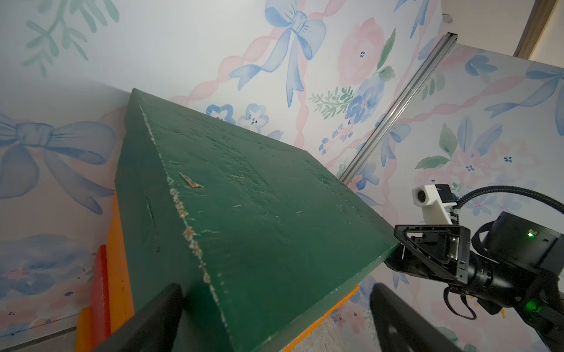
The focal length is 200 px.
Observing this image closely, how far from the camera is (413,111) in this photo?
66.4 centimetres

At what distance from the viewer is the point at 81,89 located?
0.752ft

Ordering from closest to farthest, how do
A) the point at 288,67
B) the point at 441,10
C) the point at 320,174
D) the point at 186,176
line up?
the point at 186,176, the point at 320,174, the point at 288,67, the point at 441,10

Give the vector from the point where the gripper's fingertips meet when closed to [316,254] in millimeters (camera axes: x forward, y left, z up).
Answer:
(43, -27, 1)

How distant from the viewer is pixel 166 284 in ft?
0.345

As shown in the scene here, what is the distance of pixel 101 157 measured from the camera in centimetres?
27.9

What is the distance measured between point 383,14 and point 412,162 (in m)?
0.430

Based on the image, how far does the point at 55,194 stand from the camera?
27.2cm

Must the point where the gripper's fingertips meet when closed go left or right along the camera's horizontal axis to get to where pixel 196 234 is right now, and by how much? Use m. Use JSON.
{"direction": "left", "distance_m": 0.039}

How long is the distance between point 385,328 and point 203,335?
7.4 centimetres

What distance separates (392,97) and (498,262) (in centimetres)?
53.0

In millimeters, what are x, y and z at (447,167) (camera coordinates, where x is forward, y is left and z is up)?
(603, -517, 35)

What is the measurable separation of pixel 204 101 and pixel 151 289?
27.2 centimetres

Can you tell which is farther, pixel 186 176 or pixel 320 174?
pixel 320 174

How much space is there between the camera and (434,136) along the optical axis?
2.057 feet

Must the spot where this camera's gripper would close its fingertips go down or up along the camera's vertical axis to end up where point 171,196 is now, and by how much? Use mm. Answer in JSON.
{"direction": "up", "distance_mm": 41}

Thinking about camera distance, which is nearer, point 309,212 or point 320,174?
point 309,212

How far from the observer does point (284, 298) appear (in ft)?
0.305

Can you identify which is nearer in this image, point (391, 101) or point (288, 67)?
point (288, 67)

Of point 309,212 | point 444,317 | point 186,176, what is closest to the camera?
point 186,176

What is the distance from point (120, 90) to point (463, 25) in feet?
2.635

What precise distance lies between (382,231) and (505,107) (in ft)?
1.894

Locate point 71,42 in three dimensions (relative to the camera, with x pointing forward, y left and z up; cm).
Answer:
(20.6, 21.6, 13.4)

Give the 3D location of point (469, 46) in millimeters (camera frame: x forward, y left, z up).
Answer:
(578, -560, 365)

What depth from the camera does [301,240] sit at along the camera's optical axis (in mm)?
143

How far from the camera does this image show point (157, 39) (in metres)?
0.242

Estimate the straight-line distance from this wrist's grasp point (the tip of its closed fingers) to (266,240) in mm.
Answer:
30
